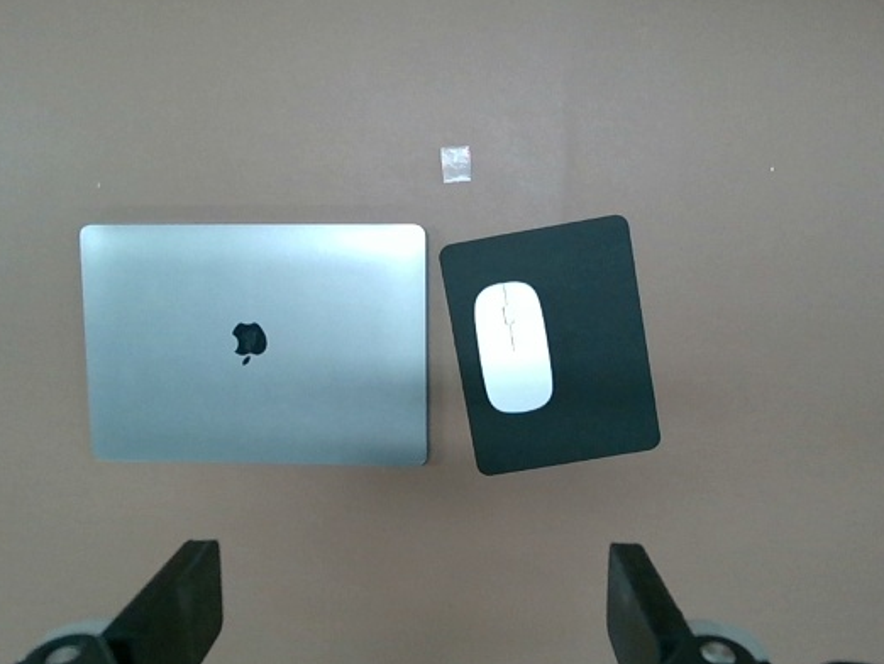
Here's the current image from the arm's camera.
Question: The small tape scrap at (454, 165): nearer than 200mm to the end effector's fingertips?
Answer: nope

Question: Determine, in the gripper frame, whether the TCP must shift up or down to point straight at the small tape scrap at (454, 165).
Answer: up

